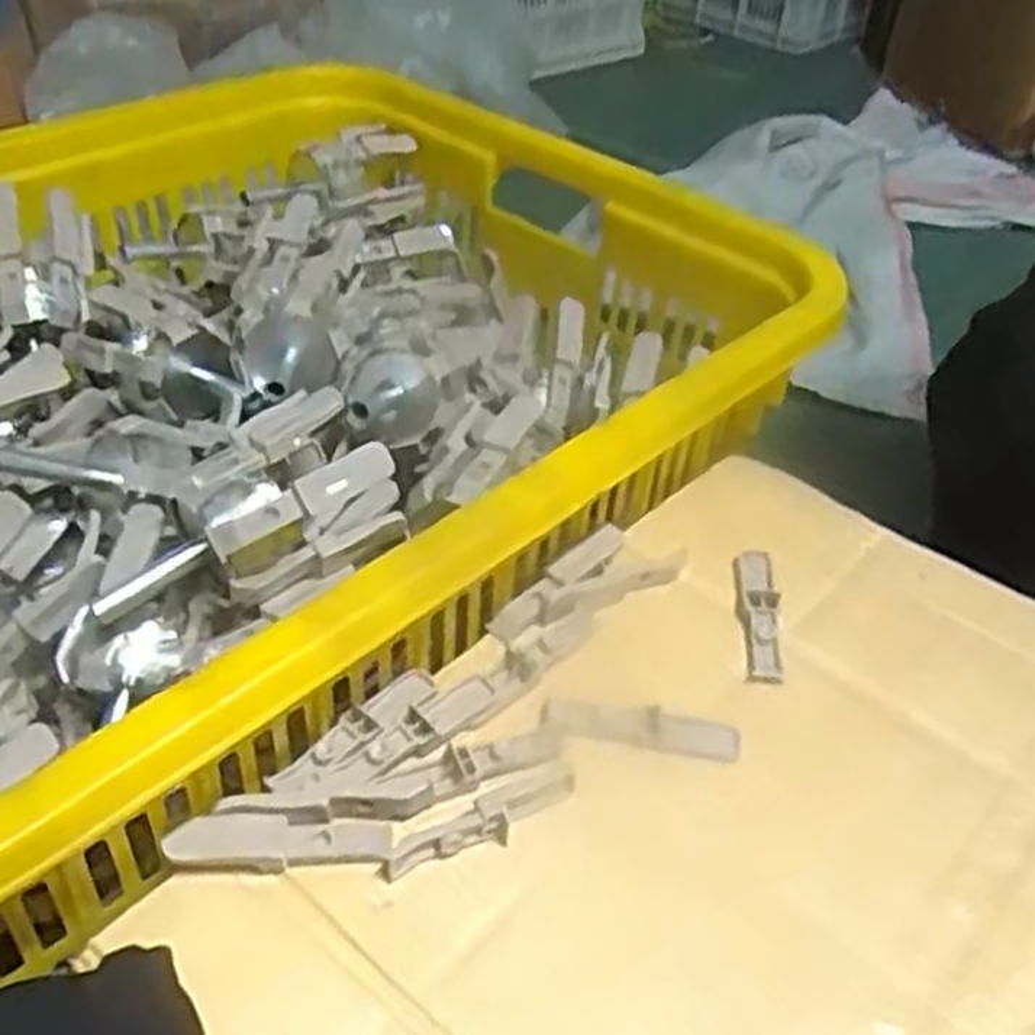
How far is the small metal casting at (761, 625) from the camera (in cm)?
60.4
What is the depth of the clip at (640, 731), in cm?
54.0
